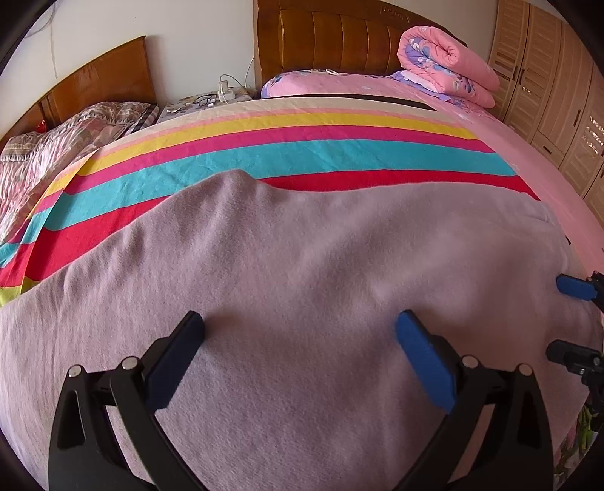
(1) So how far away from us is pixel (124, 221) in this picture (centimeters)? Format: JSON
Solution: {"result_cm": 16.2}
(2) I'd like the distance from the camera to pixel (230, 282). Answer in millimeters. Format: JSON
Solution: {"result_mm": 114}
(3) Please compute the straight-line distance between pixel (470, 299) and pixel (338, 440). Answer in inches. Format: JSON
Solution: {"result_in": 4.0}
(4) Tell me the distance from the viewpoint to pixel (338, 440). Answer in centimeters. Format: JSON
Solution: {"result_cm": 7.3}
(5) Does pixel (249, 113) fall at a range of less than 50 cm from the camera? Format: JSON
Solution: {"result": true}
